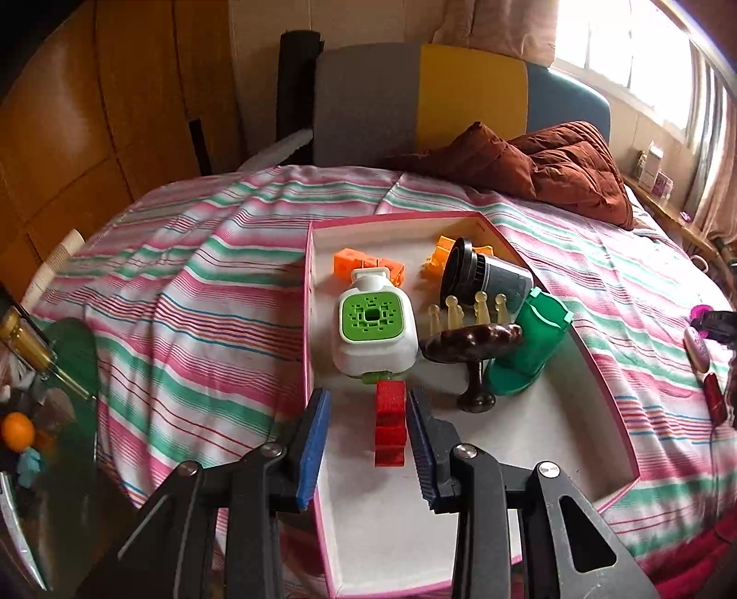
So how far away from us is the pink-rimmed white box at pixel (x=309, y=295) in this picture? (Unit: meters) Tell me briefly.
0.211 m from the camera.
So is the black jar at pixel (x=479, y=276) further from the camera than 0.09 m, would you say? True or false?
true
distance from camera to the spot at pixel (x=178, y=198)? (Unit: meters) Tell me briefly.
About 0.473 m from the camera.
